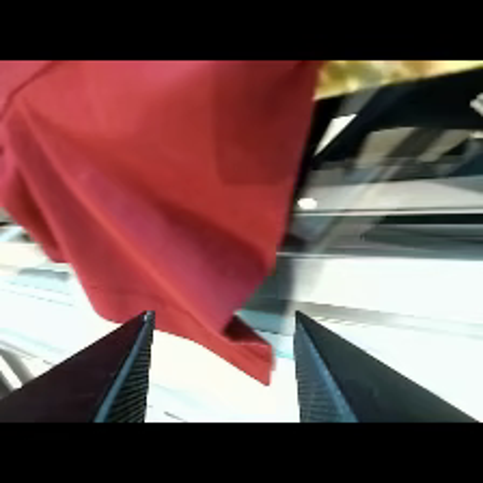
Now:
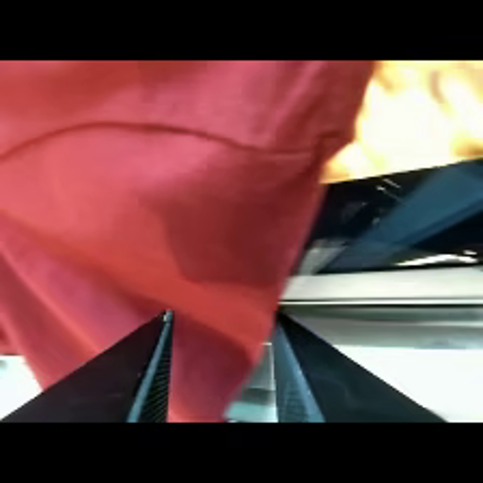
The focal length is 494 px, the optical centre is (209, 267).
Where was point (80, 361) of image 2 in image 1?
[117, 264]
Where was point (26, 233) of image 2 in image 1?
[70, 140]
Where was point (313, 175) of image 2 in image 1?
[307, 69]
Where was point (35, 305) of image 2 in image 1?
[79, 210]
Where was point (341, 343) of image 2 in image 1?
[352, 255]
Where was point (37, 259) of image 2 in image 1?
[79, 165]
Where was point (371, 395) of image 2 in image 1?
on the gripper
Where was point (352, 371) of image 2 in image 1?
on the gripper
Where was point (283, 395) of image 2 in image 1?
on the gripper
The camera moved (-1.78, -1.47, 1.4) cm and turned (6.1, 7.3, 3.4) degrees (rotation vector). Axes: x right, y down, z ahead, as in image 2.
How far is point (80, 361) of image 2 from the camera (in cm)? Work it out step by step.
Same point in image 1: (117, 264)
Lens distortion: small
With the camera's turn undone = (117, 264) rotated by (-6.1, -7.3, -3.4) degrees = (51, 325)
Disparity in y = 325 − 361 = -36 px
Pixels from centre = 325 − 267 = 58 px
Depth = (focal length × move down − pixels from centre × move ahead) ÷ disparity = (494 × (-1.47) − 58 × 1.4) ÷ (-36) = (-726.18 − 81.2) ÷ (-36) = -807.38 ÷ (-36) = 22.4 cm
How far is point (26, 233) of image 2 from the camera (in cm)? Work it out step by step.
Same point in image 1: (70, 140)
Lens distortion: small
With the camera's turn undone = (70, 140) rotated by (-6.1, -7.3, -3.4) degrees = (-3, 201)
Disparity in y = 201 − 233 = -32 px
Pixels from centre = 201 − 267 = -66 px
Depth = (focal length × move down − pixels from centre × move ahead) ÷ disparity = (494 × (-1.47) − (-66) × 1.4) ÷ (-32) = (-726.18 − (-92.4)) ÷ (-32) = -633.78 ÷ (-32) = 19.8 cm
